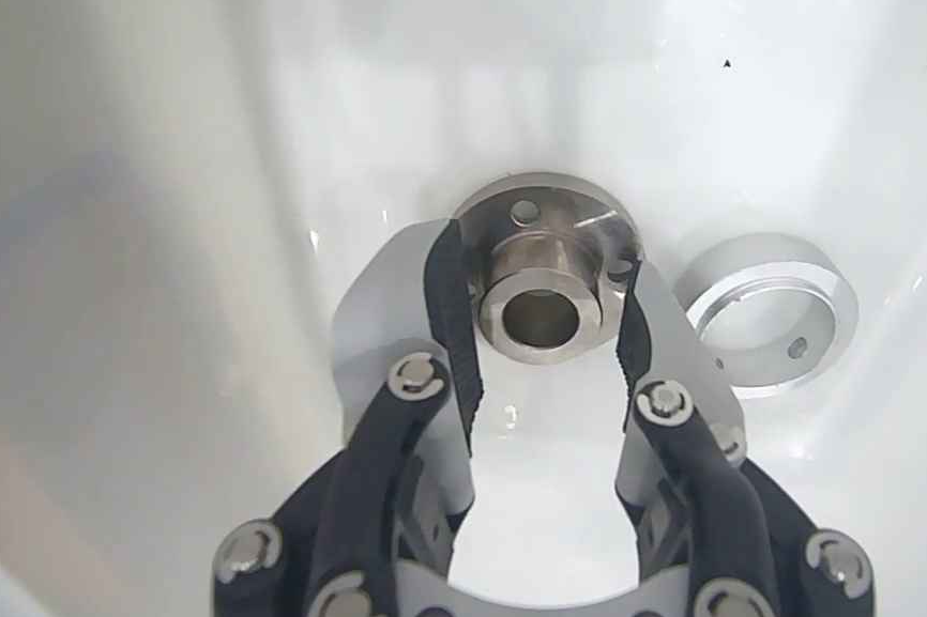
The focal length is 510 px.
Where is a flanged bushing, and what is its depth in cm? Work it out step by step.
Location: (543, 318)
Endpoints: (536, 173), (572, 357)
Apparent span = √((572 − 536)² + (357 − 173)²) = 187 px
Actual span ≈ 4.6 cm
Depth = focal length × actual span ÷ apparent span = 510 × 4.6 ÷ 187 = 12.5 cm
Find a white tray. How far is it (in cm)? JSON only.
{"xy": [192, 25], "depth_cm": 10.7}
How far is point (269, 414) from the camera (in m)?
0.172
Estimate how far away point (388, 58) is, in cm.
11.1
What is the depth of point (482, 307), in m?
0.120
